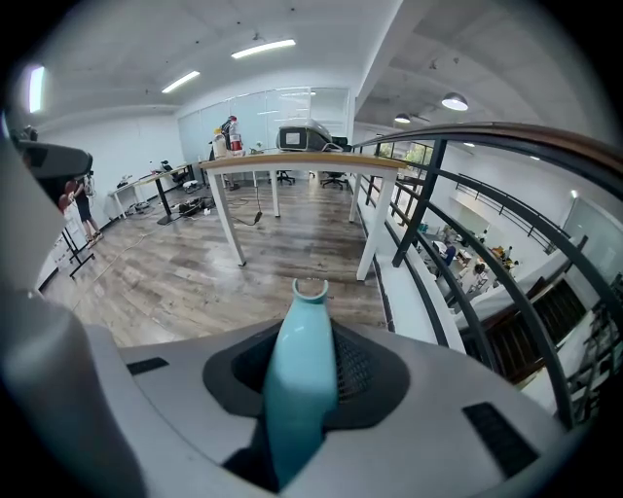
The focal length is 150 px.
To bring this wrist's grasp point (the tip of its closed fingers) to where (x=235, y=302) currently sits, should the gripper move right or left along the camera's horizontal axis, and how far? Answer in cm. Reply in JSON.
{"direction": "left", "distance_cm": 46.9}

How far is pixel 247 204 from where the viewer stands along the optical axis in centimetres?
221.0

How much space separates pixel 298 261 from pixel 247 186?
2979 mm

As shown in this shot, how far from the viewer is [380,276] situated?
97.1 cm

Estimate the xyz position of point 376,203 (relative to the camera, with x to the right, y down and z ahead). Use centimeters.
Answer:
(79.2, -53.3, 166.6)

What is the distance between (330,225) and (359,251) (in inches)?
20.76

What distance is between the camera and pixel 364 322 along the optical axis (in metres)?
0.756

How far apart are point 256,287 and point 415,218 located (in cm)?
109.8

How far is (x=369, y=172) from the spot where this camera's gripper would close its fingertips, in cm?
66.0

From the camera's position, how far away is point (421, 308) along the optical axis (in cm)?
70.1

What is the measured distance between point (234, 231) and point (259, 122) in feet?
12.605

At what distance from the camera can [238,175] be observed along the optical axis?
12.661 ft

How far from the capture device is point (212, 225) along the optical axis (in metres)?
1.657

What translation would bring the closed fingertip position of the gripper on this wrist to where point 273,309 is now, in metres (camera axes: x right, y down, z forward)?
(-0.217, 0.315, 0.712)

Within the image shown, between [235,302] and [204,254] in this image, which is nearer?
[235,302]

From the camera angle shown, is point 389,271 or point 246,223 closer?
point 389,271

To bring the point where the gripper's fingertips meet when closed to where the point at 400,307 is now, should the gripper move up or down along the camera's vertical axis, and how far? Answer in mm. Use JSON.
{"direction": "down", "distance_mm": 291}

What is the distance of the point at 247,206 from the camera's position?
83.82 inches

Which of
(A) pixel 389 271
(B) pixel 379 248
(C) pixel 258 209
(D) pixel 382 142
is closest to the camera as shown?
(A) pixel 389 271

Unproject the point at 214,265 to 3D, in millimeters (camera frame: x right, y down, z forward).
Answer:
(-800, 146, 1096)

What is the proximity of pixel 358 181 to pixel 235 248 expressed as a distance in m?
1.398

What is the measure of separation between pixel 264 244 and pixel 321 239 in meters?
0.546

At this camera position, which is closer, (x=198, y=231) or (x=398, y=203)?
(x=198, y=231)

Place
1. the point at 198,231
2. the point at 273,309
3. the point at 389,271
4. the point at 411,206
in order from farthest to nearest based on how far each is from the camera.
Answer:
the point at 411,206, the point at 198,231, the point at 389,271, the point at 273,309

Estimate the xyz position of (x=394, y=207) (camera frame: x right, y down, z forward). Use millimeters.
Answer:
(678, -324, 1080)

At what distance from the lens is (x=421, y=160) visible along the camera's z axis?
5.194 m

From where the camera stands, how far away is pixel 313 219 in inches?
69.62
